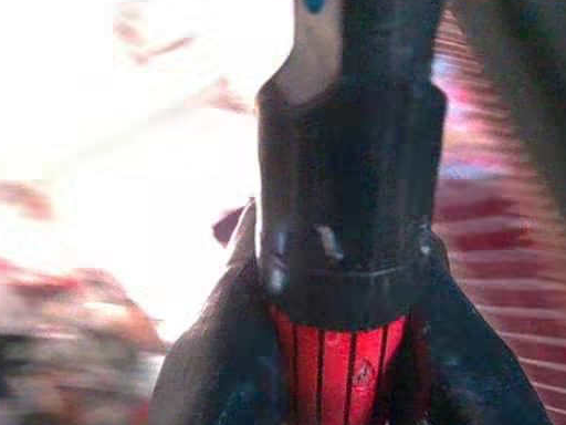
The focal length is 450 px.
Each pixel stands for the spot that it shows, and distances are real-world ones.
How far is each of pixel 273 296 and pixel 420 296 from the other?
0.068ft

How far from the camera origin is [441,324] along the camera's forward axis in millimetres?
63

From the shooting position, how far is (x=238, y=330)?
0.064m

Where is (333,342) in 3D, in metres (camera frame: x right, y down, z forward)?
(0.007, 0.018, 0.061)

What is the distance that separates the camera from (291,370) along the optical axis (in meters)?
0.065

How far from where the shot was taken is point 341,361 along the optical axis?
0.062 metres

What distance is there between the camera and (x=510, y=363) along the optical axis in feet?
0.196

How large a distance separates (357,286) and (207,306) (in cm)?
2.5

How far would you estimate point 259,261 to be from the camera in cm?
6.5

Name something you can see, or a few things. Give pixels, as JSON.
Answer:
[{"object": "black collar", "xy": [348, 234]}]

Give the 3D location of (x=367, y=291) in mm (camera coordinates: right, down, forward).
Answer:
(11, 10, 57)

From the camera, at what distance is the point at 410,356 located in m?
0.064

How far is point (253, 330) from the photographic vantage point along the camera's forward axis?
0.064 meters
